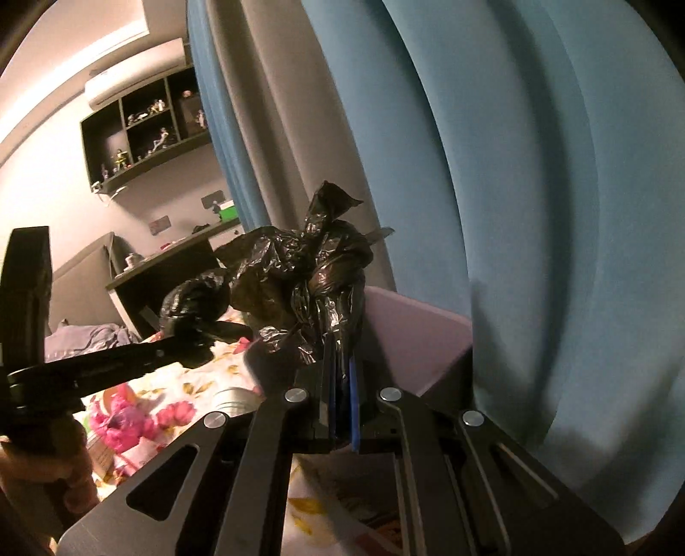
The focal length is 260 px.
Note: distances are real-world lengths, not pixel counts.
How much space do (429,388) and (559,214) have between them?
0.179 metres

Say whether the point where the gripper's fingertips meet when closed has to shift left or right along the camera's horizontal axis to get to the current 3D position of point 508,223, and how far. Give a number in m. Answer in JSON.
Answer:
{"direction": "right", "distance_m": 0.105}

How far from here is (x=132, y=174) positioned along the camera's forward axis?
51.26 inches

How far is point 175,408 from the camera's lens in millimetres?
306

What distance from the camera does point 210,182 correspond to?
1.709 meters

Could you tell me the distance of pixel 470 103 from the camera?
0.118 metres

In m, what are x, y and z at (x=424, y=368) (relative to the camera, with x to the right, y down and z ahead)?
(0.112, 0.120, 0.329)

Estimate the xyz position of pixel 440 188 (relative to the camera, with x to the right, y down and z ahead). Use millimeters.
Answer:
(88, -81, 213)

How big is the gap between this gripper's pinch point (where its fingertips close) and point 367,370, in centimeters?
3.1

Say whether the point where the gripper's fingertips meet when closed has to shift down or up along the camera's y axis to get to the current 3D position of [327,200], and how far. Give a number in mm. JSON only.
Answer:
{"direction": "up", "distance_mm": 81}

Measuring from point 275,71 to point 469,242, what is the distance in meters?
0.347

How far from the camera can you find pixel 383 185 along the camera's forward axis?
25.9 cm

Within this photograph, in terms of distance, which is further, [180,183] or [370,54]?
[180,183]

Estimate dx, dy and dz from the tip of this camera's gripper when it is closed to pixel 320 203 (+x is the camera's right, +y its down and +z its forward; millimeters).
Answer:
(-13, -80, 16)

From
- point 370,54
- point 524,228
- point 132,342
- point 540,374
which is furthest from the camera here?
point 132,342

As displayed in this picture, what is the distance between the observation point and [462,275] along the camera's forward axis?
234 mm

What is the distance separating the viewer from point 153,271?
1.383 metres

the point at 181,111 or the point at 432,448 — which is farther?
the point at 181,111

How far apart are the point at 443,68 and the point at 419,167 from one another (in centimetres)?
10.4

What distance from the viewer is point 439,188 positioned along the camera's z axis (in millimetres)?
213

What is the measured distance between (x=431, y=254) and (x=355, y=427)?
214 mm

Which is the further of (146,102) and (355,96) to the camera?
(146,102)

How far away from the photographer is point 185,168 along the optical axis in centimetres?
159.2

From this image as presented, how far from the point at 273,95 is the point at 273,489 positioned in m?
0.422

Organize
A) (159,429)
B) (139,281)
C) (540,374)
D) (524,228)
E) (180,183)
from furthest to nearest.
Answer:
(180,183), (139,281), (159,429), (540,374), (524,228)

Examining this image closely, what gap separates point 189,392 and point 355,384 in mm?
372

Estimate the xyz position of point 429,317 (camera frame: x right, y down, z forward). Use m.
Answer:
(0.102, 0.043, 0.291)
